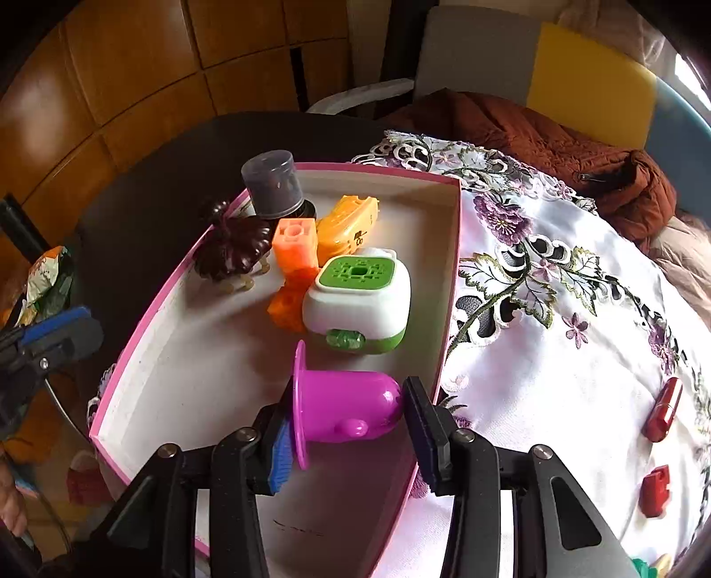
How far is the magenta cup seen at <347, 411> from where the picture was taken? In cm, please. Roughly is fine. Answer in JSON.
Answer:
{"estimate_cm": 10}
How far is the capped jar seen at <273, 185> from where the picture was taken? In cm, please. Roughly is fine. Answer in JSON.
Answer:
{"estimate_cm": 18}
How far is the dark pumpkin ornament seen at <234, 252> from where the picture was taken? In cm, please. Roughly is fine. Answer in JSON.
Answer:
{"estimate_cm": 17}
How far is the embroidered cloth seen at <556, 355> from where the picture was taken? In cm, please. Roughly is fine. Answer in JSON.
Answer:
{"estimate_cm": 15}
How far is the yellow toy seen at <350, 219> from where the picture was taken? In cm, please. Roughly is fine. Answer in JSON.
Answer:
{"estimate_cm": 19}
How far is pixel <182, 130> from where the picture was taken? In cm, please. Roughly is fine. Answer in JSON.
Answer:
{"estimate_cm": 63}
